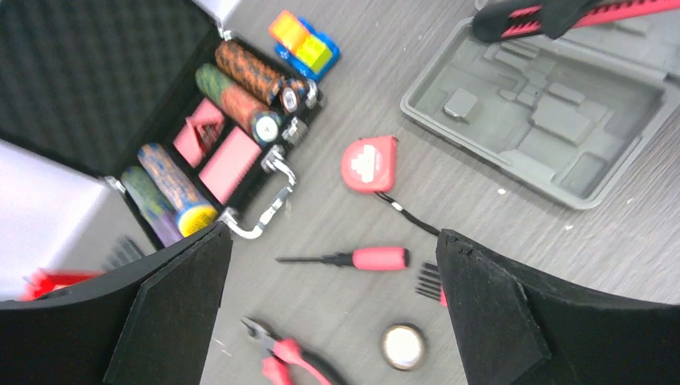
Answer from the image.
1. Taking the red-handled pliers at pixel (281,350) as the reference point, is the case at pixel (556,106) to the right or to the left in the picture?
Right
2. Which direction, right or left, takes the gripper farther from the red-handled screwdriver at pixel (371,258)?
Left
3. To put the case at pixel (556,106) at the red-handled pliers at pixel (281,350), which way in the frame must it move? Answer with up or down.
Down
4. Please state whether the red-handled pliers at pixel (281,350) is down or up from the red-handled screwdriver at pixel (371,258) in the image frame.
Down
